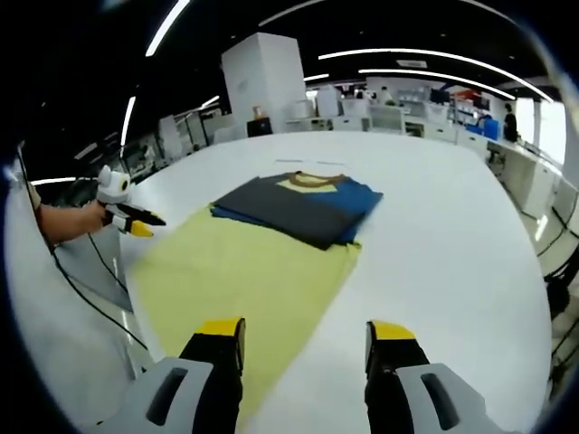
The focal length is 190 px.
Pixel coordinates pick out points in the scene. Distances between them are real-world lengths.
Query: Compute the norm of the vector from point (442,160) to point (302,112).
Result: A string stretched from point (442,160) to point (302,112) would measure 2456 mm.
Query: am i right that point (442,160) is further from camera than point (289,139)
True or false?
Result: False
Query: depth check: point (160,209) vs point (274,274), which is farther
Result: Of the two, point (160,209) and point (274,274), the farther is point (160,209).
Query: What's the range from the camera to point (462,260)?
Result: Seen from the camera, point (462,260) lies at a depth of 170 mm.
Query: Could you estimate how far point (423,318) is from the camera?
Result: Point (423,318) appears at a camera distance of 134 mm.
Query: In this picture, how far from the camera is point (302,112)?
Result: As far as I can tell, point (302,112) is 2381 mm from the camera.
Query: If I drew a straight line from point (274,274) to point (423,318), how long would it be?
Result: Point (274,274) and point (423,318) are 166 mm apart.
